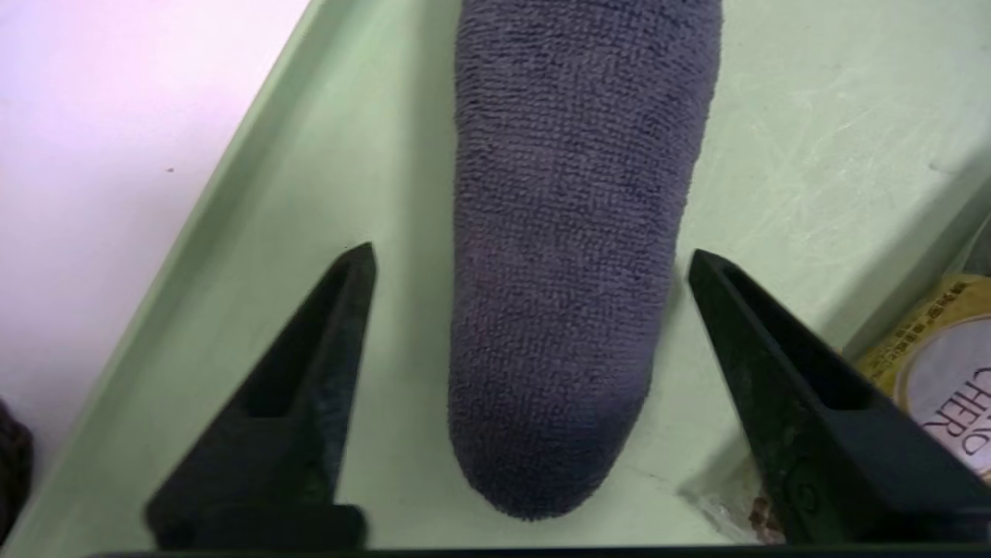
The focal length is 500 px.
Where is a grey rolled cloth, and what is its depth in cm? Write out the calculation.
Pixel: (573, 256)
Endpoints: (454, 256), (674, 261)
Size in pixels = sqrt((674 - 454)^2 + (261 - 256)^2) = 220 px
True size: about 4.4 cm
Distance = focal length * true size / size in pixels = 500 * 4.4 / 220 = 10.0 cm
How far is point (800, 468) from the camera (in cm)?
7.9
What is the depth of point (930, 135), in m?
0.128
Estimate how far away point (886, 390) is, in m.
0.113
